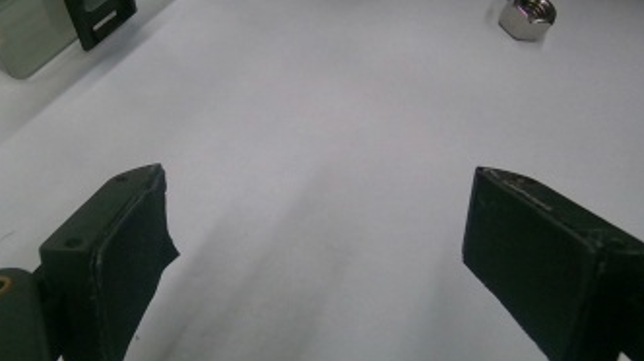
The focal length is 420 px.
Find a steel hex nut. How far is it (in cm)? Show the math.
Pixel: (528, 14)
Edge pixels: (511, 0), (544, 33)
Size in pixels = sqrt((544 - 511)**2 + (33 - 0)**2) = 47 px
Physical size ~ 2.2 cm
Depth = focal length * physical size / size in pixels = 420 * 2.2 / 47 = 19.7 cm
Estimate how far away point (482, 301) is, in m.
0.140
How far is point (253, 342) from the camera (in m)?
0.124
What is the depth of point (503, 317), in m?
0.139
